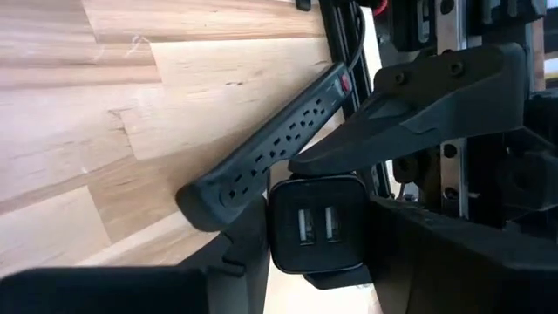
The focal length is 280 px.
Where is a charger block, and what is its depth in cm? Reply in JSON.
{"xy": [316, 225], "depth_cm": 9.0}
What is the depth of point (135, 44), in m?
0.210
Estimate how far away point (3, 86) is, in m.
0.155
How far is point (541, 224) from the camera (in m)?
0.122
